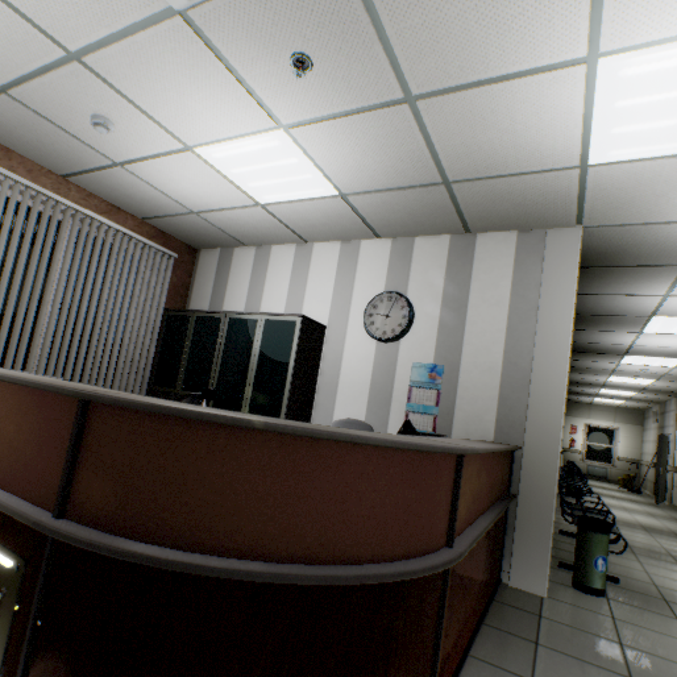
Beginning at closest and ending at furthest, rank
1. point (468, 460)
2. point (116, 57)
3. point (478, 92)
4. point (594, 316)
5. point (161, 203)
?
point (468, 460), point (478, 92), point (116, 57), point (161, 203), point (594, 316)

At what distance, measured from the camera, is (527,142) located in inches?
118

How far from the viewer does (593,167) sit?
125 inches

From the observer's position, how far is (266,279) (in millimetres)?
5664

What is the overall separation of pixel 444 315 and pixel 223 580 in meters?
3.64

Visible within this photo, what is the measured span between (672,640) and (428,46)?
14.1 ft

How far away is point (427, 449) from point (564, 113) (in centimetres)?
243

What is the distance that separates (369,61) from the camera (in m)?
2.55

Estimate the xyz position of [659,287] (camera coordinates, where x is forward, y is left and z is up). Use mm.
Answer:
(5082, -3809, 587)

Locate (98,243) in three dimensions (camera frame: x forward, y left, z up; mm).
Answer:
(4976, 2817, 1104)

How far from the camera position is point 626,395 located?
1452cm

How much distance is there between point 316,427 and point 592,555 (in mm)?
3739

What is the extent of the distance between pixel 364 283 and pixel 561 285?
204 centimetres

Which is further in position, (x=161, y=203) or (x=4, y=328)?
(x=161, y=203)

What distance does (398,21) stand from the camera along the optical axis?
2.27 meters

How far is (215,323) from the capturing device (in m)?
5.16

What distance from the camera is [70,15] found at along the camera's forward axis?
2.56 m

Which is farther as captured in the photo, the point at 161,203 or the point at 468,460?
the point at 161,203

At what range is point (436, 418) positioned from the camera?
166 inches

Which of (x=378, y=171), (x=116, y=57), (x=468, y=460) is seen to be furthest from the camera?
(x=378, y=171)

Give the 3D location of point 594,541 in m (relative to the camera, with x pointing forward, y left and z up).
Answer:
(3.75, -2.32, -1.85)

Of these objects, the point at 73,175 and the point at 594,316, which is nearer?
the point at 73,175

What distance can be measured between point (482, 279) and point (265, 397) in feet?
8.50
